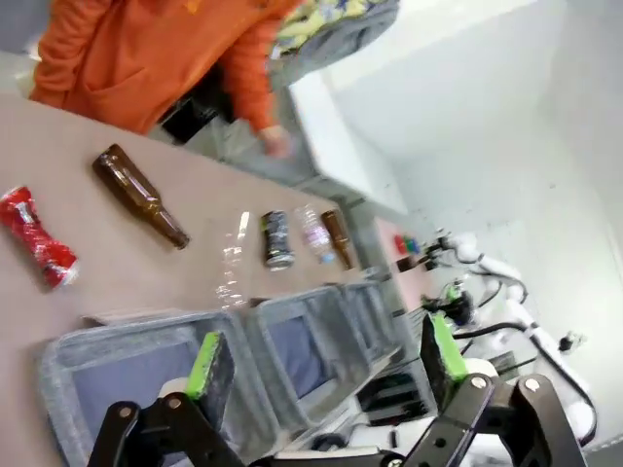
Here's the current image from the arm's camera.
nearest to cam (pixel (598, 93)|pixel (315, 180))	pixel (315, 180)
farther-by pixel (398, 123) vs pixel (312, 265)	177 centimeters
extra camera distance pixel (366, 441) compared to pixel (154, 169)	34 centimeters
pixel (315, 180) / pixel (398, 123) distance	160 centimeters
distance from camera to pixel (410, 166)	355 centimeters
